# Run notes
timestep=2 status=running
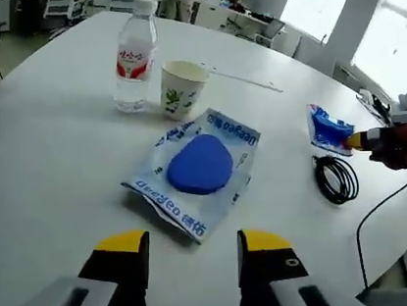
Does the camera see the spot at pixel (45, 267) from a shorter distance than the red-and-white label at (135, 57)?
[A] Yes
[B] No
A
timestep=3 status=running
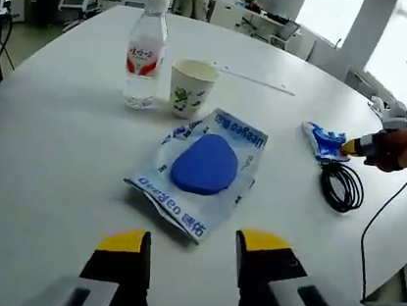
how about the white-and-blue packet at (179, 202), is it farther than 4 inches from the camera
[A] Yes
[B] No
A
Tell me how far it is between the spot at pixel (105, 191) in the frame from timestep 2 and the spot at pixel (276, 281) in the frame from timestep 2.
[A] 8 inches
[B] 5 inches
A
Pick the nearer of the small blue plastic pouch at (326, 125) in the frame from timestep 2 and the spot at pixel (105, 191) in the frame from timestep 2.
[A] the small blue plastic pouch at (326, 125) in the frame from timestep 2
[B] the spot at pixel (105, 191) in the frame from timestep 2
B
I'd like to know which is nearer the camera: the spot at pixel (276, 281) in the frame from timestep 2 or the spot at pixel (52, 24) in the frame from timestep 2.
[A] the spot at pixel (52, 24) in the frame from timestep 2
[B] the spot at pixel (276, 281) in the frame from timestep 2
B
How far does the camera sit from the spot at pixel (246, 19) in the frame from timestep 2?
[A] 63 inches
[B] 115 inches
B
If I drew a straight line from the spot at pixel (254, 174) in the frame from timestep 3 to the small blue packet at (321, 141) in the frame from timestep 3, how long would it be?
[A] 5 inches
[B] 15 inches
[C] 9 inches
C
